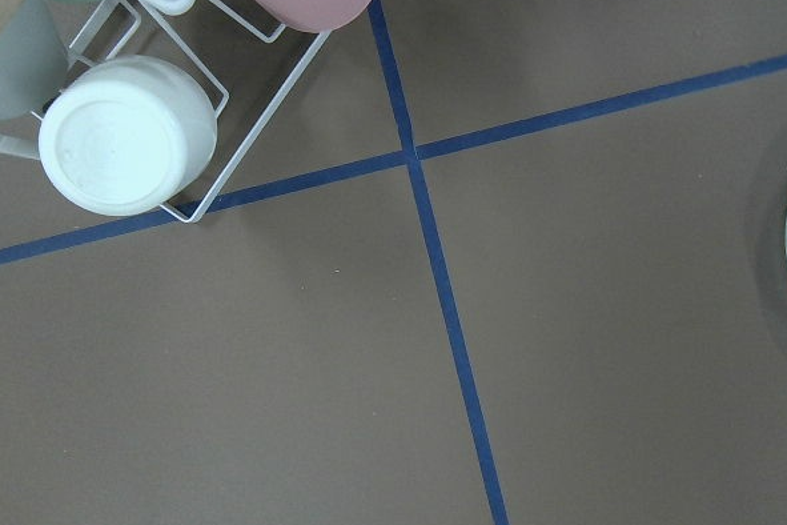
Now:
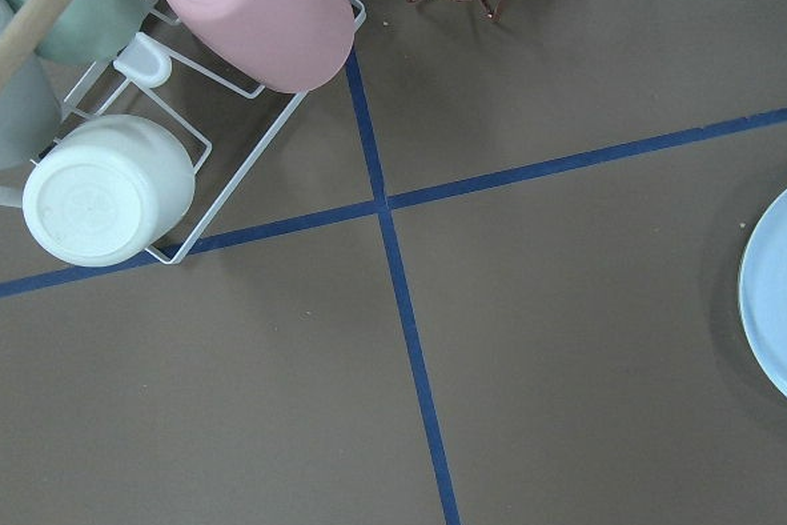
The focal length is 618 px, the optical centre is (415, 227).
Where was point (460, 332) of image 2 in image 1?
[495, 287]
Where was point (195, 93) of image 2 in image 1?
[207, 40]
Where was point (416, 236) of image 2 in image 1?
[447, 187]
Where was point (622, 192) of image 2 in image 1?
[664, 136]
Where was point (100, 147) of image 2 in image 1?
[122, 82]
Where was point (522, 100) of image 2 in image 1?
[557, 40]
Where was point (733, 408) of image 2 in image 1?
[780, 358]
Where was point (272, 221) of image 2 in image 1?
[294, 175]
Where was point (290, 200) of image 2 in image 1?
[314, 152]
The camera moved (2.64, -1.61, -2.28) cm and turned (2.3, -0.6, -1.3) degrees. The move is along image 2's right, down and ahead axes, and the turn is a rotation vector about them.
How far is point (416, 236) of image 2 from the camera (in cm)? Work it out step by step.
In image 1: (447, 187)
Lens distortion: small
With the camera's turn undone = (447, 187) rotated by (-2.3, 0.6, 1.3) degrees = (454, 213)
Shift in x = 454 - 416 = 38 px
Pixels from centre = 454 - 415 = 39 px
Depth = (focal length * move right - pixels from centre * move ahead) / shift = (618 * 2.64 - 39 * (-2.28)) / 38 = (1631.52 - (-88.92)) / 38 = 1720.44 / 38 = 45.3 cm
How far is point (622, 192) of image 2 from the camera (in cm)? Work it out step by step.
In image 1: (664, 136)
Lens distortion: small
With the camera's turn undone = (664, 136) rotated by (-2.3, 0.6, 1.3) degrees = (672, 167)
Shift in x = 672 - 622 = 50 px
Pixels from centre = 672 - 415 = 257 px
Depth = (focal length * move right - pixels from centre * move ahead) / shift = (618 * 2.64 - 257 * (-2.28)) / 50 = (1631.52 - (-585.96)) / 50 = 2217.48 / 50 = 44.3 cm
